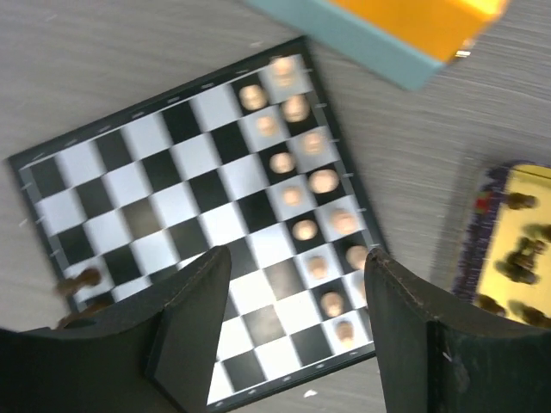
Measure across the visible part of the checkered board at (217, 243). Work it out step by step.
Actual span: about 27.6 cm
Opposite edges: (69, 302), (363, 186)
Span in pixels = sqrt((363 - 69)^2 + (302 - 186)^2) = 316 px
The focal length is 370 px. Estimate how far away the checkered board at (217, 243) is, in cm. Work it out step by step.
Depth = focal length * actual span / span in pixels = 370 * 27.6 / 316 = 32.3 cm
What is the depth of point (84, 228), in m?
0.322
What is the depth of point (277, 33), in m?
0.328
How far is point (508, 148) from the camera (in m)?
0.331
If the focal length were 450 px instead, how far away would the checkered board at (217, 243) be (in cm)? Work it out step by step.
Depth = focal length * actual span / span in pixels = 450 * 27.6 / 316 = 39.3 cm
